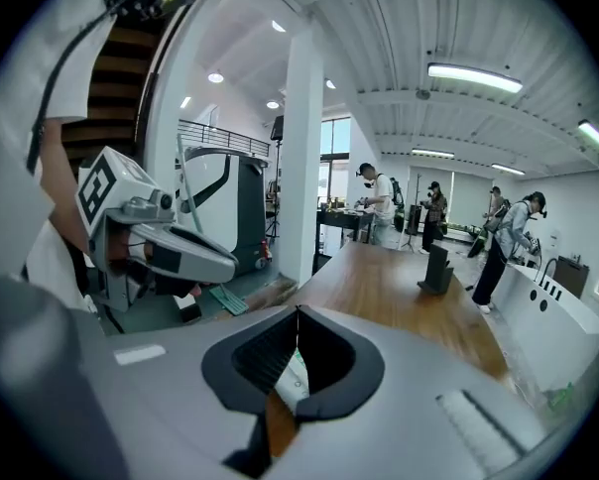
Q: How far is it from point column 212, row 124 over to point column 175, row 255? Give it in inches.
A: 292.2 in.
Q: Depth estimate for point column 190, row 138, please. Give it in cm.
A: 420.7 cm.
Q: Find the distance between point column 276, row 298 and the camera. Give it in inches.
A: 41.8 in.
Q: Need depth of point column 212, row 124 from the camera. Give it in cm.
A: 461.0 cm.
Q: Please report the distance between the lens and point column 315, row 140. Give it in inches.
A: 39.2 in.
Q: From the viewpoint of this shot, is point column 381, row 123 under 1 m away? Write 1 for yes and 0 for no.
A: 0
